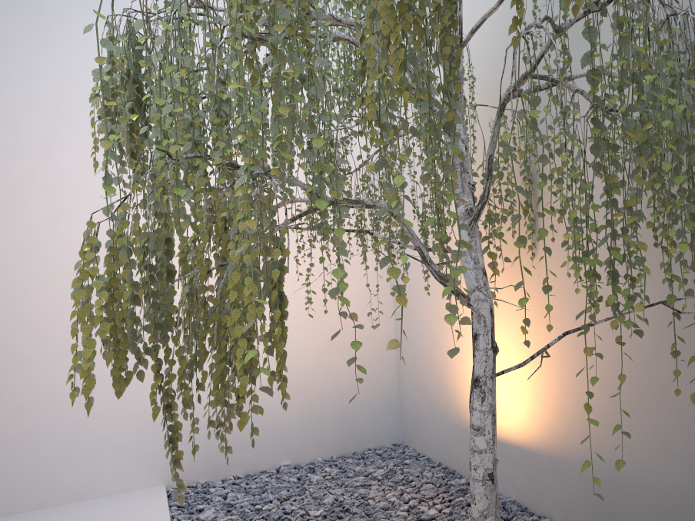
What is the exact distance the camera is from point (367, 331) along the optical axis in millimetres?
4573

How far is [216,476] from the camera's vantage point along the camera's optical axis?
4.26m

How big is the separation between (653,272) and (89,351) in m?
1.65

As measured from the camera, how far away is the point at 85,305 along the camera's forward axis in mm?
1498

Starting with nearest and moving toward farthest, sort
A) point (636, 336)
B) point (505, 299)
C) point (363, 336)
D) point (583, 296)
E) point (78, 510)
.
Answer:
point (636, 336)
point (583, 296)
point (505, 299)
point (78, 510)
point (363, 336)

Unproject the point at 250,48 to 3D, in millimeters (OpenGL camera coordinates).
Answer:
(-206, 454, -1517)

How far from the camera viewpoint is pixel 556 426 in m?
2.66

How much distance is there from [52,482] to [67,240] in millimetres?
1339

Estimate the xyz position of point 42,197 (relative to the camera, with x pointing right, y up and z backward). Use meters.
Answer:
(-1.62, 0.34, -4.14)

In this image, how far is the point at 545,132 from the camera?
2.70m

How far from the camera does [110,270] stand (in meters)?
1.55

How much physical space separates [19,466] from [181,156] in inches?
123

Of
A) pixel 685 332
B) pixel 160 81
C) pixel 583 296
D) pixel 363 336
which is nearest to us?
pixel 160 81

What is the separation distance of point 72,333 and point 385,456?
122 inches

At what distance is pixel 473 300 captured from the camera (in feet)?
7.22

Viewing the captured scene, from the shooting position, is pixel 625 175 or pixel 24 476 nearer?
pixel 625 175

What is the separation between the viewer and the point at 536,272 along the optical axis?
2797 millimetres

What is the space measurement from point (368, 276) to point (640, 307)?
343 centimetres

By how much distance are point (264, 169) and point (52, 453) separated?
3.01 meters

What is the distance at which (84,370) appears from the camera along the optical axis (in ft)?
4.70

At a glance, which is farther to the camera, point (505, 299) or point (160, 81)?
point (505, 299)

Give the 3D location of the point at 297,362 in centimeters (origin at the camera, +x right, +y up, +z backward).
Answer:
(-30, -67, -444)

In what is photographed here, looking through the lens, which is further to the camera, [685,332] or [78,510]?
[78,510]
